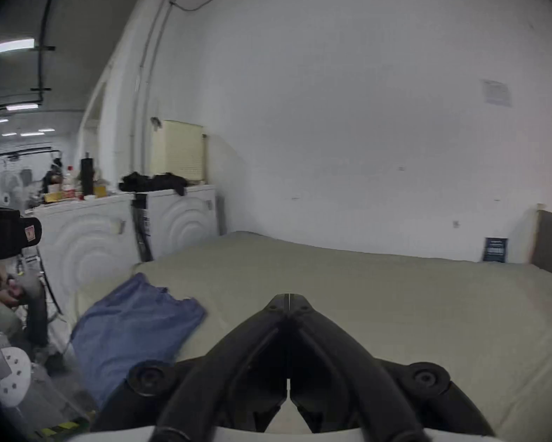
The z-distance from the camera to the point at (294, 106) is 112 cm.
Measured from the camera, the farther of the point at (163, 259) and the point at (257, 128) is the point at (257, 128).
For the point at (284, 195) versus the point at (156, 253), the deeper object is the point at (284, 195).
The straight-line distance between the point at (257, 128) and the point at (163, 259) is 101 cm.
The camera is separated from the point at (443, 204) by 80 cm.
